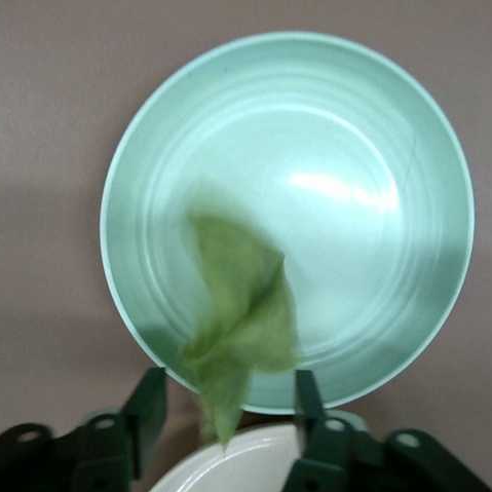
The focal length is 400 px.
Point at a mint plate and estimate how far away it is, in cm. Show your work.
Location: (436, 154)
Edges: (105, 187), (471, 243)
Size in the image = sqrt((471 - 105)**2 + (243 - 187)**2) = 370 px
Real size ~ 19.2 cm
Depth = focal length * real size / size in the image = 400 * 19.2 / 370 = 20.8 cm
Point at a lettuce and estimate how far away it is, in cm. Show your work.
Location: (237, 320)
Edges: (233, 434), (246, 225)
Size in the image = sqrt((246 - 233)**2 + (434 - 225)**2) = 209 px
Real size ~ 10.6 cm
Depth = focal length * real size / size in the image = 400 * 10.6 / 209 = 20.3 cm
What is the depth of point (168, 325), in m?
0.21
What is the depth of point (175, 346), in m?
0.20
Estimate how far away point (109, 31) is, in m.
0.20
